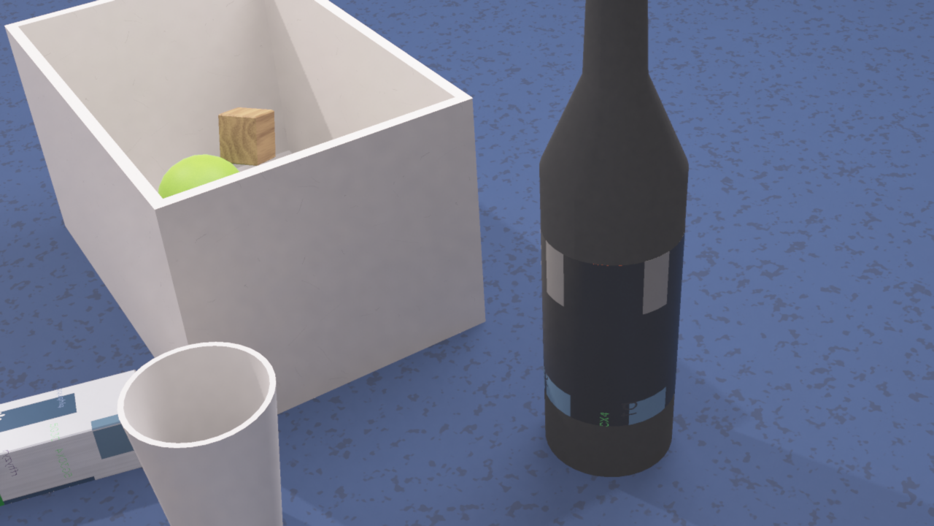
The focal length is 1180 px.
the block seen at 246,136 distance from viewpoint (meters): 0.821
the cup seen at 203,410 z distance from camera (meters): 0.647
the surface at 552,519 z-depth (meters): 0.657
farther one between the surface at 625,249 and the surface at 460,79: surface at 460,79
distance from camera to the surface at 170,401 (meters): 0.633
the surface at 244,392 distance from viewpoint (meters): 0.638
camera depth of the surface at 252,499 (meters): 0.608
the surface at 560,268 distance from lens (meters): 0.611
